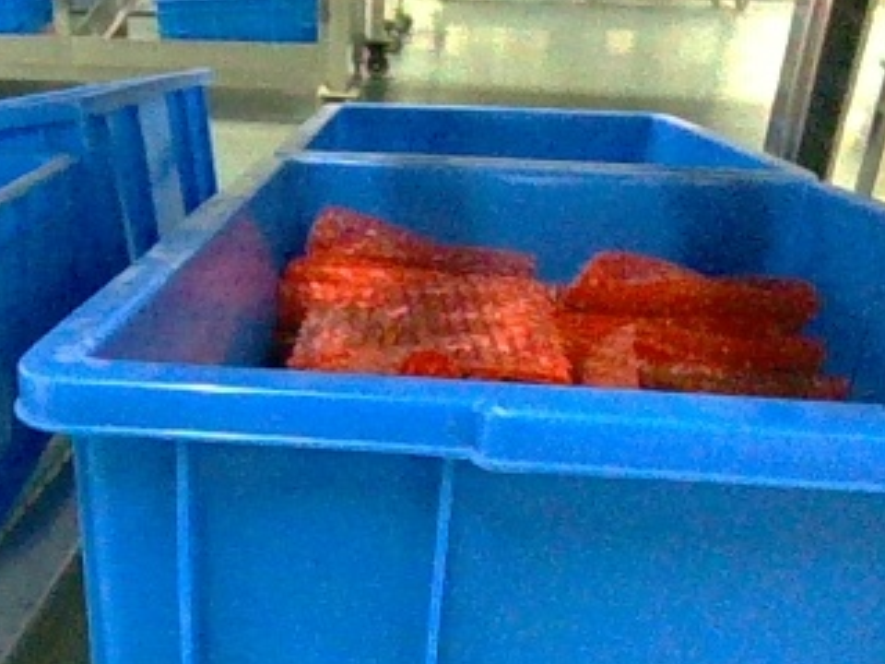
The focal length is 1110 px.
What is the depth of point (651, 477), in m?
0.262
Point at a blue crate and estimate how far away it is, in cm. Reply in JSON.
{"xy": [427, 629], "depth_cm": 29.9}
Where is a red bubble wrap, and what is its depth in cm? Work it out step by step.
Position in the image: (341, 231)
Edges: (310, 230), (535, 257)
Size in the image = √((535 - 310)² + (257 - 230)²) = 227 px
Physical size ≈ 14.3 cm
Distance = focal length · physical size / size in the image = 1110 · 14.3 / 227 = 69.9 cm
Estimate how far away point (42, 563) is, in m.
0.504
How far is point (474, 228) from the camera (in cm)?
73.3
